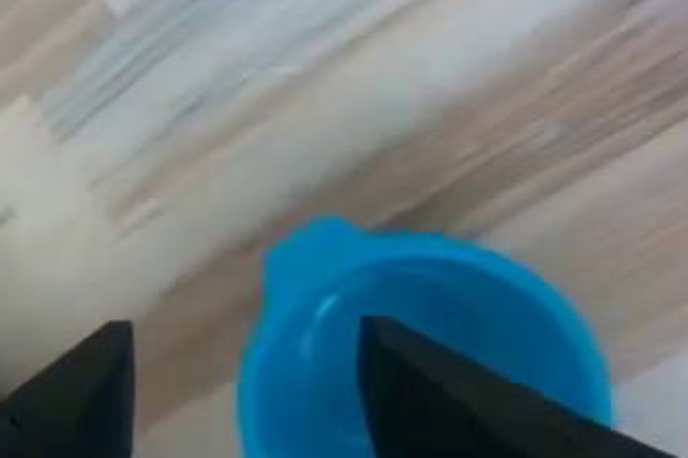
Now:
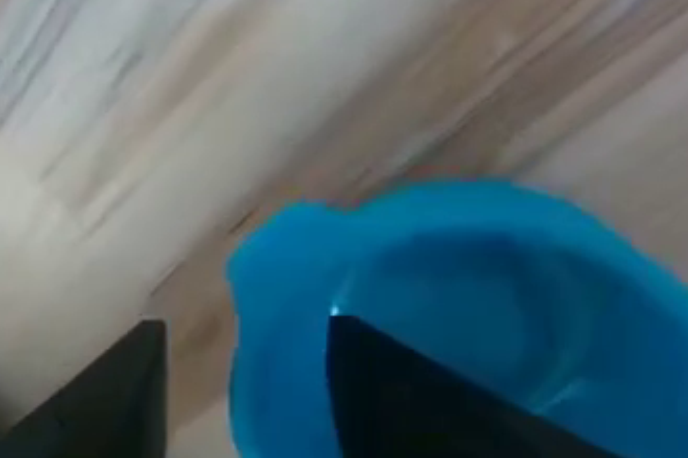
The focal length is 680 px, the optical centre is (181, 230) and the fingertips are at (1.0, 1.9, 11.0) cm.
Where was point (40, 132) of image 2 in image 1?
[100, 148]
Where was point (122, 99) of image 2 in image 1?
[176, 134]
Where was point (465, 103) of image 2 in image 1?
[433, 186]
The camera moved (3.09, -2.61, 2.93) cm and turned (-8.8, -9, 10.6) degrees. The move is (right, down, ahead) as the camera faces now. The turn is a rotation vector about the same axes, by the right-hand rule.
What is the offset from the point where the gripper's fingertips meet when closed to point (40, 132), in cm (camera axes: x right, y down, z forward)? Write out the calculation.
Match in image 1: (100, 148)
Lens distortion: small
Corrected for the turn = (100, 148) rotated by (8.8, 9, -10.6) degrees = (182, 48)
Shift in x = 182 - 40 = 142 px
Pixels from centre = 182 - 181 = 1 px
Depth = (focal length * move right - pixels from centre * move ahead) / shift = (680 * 3.09 - 1 * 2.93) / 142 = (2101.2 - 2.93) / 142 = 2098.27 / 142 = 14.8 cm
Right of the camera = (x - centre x) * depth / focal length = (40 - 181) * 14.8 / 680 = -3.1 cm
Down from the camera = (y - centre y) * depth / focal length = (132 - 230) * 14.8 / 680 = -2.1 cm
From the fingertips = (right, down, depth) - fingertips = (-3.1, -2.1, 14.8) - (1.0, 1.9, 11.0) = (-4.1, -4.0, 3.8) cm
Between the fingers? no
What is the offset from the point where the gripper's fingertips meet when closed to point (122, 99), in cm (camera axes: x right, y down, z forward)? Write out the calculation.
Match in image 1: (176, 134)
Lens distortion: small
Corrected for the turn = (176, 134) rotated by (8.8, 9, -10.6) degrees = (256, 16)
Shift in x = 256 - 122 = 134 px
Pixels from centre = 256 - 181 = 75 px
Depth = (focal length * move right - pixels from centre * move ahead) / shift = (680 * 3.09 - 75 * 2.93) / 134 = (2101.2 - 219.75) / 134 = 1881.45 / 134 = 14.0 cm
Right of the camera = (x - centre x) * depth / focal length = (122 - 181) * 14.0 / 680 = -1.2 cm
Down from the camera = (y - centre y) * depth / focal length = (99 - 230) * 14.0 / 680 = -2.7 cm
From the fingertips = (right, down, depth) - fingertips = (-1.2, -2.7, 14.0) - (1.0, 1.9, 11.0) = (-2.2, -4.6, 3.0) cm
Between the fingers? no
